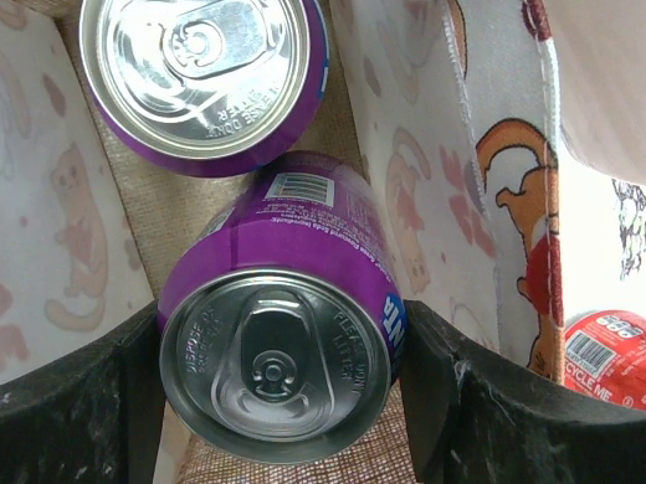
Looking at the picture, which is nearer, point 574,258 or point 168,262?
point 168,262

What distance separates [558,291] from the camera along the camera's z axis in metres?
0.097

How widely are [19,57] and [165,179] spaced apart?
0.080 metres

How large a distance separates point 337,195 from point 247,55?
4.7cm

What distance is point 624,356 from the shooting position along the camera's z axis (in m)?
0.218

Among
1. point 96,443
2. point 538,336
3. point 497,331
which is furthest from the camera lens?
point 497,331

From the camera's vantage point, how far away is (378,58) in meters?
0.169

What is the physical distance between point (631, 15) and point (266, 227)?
0.090m

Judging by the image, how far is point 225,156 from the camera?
4.79 inches

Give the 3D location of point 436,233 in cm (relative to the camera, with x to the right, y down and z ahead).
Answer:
(3.7, -0.3, 16.3)

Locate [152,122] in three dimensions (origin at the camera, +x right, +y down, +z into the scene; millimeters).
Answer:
(-41, -29, 116)

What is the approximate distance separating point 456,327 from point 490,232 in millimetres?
48

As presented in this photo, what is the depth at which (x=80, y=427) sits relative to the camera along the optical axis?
77 millimetres

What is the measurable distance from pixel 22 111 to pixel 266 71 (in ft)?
0.300

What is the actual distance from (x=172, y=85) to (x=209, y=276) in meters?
0.047

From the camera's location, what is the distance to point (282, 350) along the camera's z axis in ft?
0.351

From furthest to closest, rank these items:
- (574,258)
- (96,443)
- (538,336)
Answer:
(574,258), (538,336), (96,443)

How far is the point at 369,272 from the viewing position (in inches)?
4.47

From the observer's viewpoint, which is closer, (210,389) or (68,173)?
(210,389)

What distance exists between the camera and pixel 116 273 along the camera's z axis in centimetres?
20.5

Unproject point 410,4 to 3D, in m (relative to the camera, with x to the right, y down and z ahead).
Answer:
(0.022, -0.061, 0.126)

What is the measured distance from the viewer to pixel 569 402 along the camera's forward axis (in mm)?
72

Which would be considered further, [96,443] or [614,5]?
[614,5]
